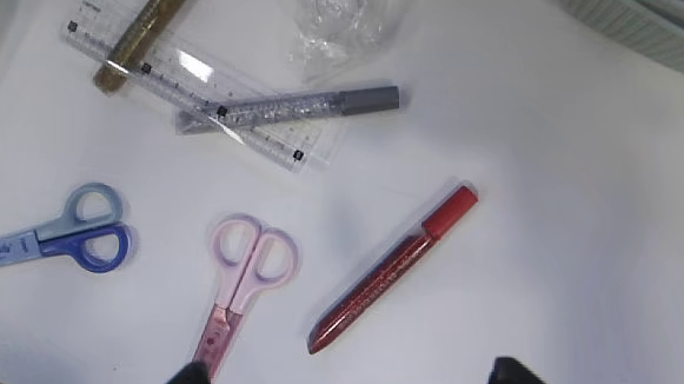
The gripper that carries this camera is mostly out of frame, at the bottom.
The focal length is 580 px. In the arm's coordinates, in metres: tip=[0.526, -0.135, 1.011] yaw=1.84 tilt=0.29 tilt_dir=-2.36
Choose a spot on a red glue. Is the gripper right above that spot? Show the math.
Red glue: pixel (389, 270)
Where the gripper would land: (393, 234)
Offset right in the image ≈ -0.002 m
Offset up in the image ≈ -0.019 m
Image right, in the arm's axes = (cos(yaw), sin(yaw)) = (cos(1.84), sin(1.84)) = (-0.266, 0.964)
Image up, in the arm's axes = (-sin(yaw), cos(yaw)) = (-0.964, -0.266)
Move = offset right × image right + offset up × image up = -0.002 × (-0.266, 0.964) + (-0.019) × (-0.964, -0.266) = (0.019, 0.003) m
Target = tip + move = (0.526, -0.135) + (0.019, 0.003) = (0.545, -0.132) m
Distance to move = √(0.019² + 0.003²) = 0.019 m
Lined up (within 0.02 m)? 0.019 < 0.02, so yes
